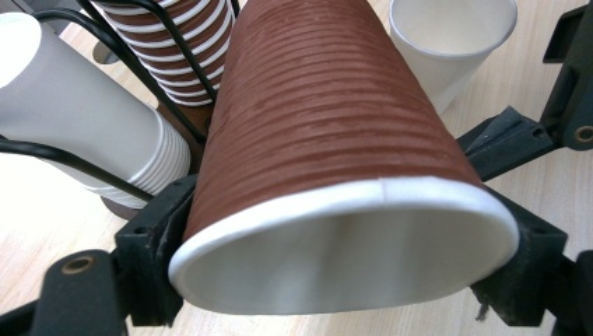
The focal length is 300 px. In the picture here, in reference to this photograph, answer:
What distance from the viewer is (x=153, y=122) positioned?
21.2 centimetres

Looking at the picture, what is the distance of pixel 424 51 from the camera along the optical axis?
17.6cm

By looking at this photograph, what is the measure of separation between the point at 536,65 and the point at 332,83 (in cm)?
30.0

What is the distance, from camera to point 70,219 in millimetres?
270

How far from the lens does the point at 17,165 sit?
11.86 inches

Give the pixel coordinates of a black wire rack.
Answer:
(185, 48)

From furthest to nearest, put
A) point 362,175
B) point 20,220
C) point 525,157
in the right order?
point 20,220 > point 525,157 > point 362,175

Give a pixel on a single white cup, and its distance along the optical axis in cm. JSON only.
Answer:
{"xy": [448, 38], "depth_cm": 22.1}

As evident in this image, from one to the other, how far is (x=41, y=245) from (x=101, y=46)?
0.235 meters

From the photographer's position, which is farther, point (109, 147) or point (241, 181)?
point (109, 147)

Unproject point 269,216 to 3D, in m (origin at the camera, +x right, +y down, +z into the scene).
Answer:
(-0.004, 0.007, 0.045)

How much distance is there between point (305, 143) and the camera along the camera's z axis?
0.164 feet

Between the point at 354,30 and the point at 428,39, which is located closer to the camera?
the point at 354,30

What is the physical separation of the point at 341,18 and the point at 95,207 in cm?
28.3

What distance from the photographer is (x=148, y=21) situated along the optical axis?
0.196 m

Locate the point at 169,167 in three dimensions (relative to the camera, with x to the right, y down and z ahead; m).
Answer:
(-0.096, -0.001, 0.230)

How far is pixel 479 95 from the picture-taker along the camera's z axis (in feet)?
0.853

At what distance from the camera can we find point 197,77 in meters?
0.241

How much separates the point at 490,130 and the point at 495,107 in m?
0.188
